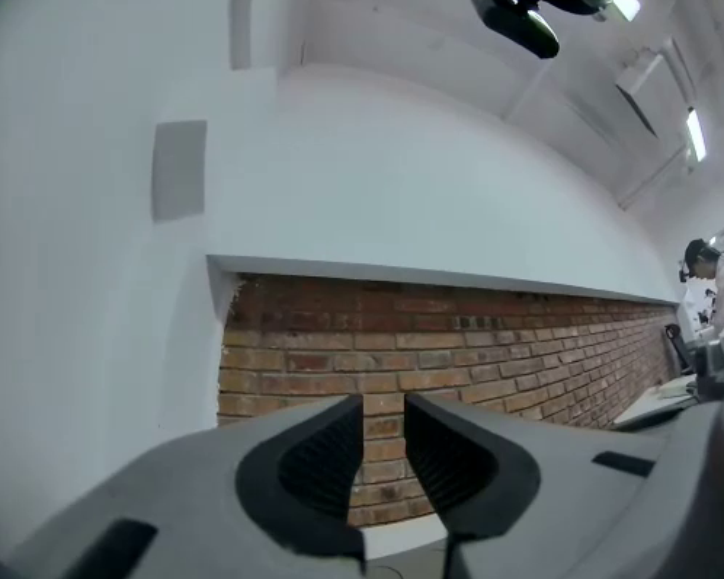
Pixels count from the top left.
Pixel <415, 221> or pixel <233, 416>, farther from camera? Pixel <415, 221>, I'd say.
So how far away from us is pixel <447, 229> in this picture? I'd estimate 0.631 m.
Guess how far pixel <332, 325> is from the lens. 0.612 m or so.
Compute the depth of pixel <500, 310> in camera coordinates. It's about 0.735 m away.
